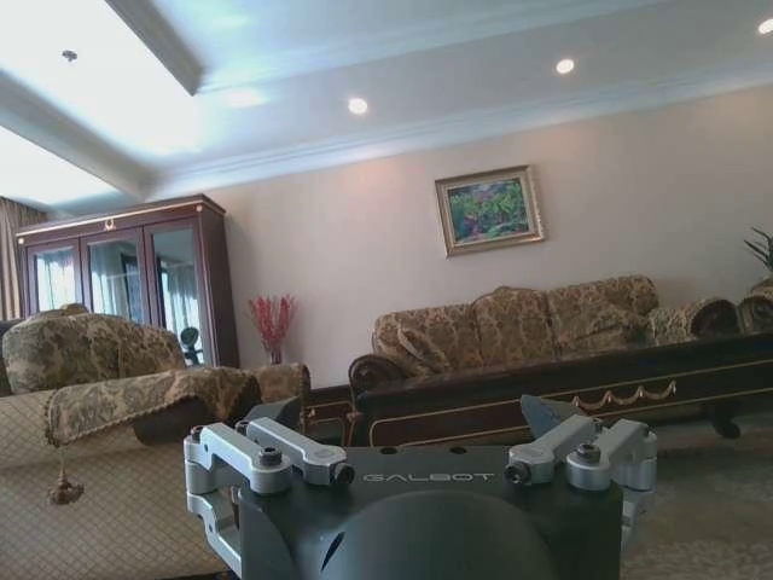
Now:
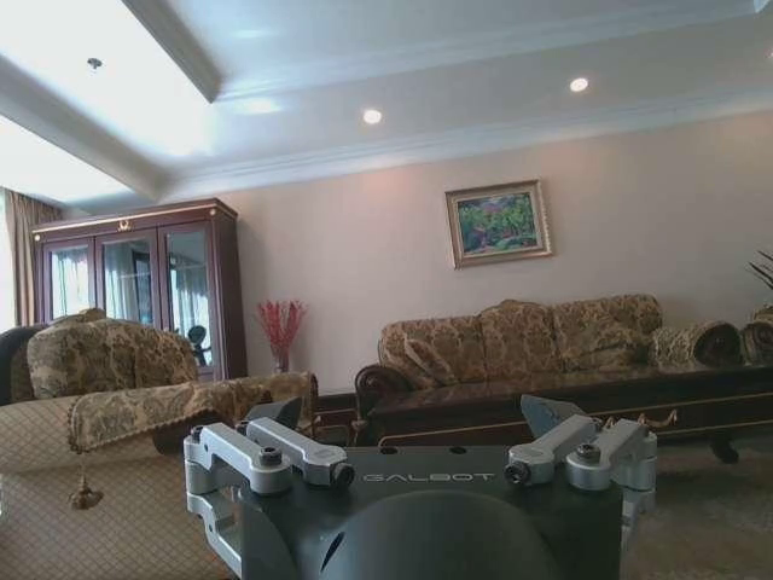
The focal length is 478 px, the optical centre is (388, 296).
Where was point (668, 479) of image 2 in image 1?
[670, 456]
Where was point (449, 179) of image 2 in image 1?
[440, 167]
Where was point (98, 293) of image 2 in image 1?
[85, 293]
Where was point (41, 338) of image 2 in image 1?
[17, 332]
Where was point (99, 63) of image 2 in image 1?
[74, 56]
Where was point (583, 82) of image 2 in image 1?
[570, 64]
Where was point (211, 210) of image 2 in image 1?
[198, 207]
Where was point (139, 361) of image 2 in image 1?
[122, 355]
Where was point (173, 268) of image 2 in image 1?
[164, 271]
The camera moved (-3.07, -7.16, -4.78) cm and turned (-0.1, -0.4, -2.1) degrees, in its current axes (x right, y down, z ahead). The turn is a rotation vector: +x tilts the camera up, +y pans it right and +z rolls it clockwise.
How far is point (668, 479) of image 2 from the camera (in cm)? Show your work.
In image 1: (670, 456)
Lens distortion: small
Without the rotation = (670, 456) rotated by (0.1, 0.4, 2.1) degrees = (668, 466)
Shift in y = 466 - 479 = -13 px
Pixels from centre = 466 - 296 = 170 px
Depth = (focal length · move down - pixels from centre · move ahead) / shift = (478 · (-7.16) - 170 · (-4.78)) / (-13) = (-3422.48 - (-812.6)) / (-13) = -2609.88 / (-13) = 200.8 cm
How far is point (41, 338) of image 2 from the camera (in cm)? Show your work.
In image 1: (17, 332)
Lens distortion: small
Without the rotation = (17, 332) rotated by (0.1, 0.4, 2.1) degrees = (21, 317)
Shift in y = 317 - 338 = -21 px
Pixels from centre = 317 - 296 = 21 px
Depth = (focal length · move down - pixels from centre · move ahead) / shift = (478 · (-7.16) - 21 · (-4.78)) / (-21) = (-3422.48 - (-100.38)) / (-21) = -3322.1 / (-21) = 158.2 cm
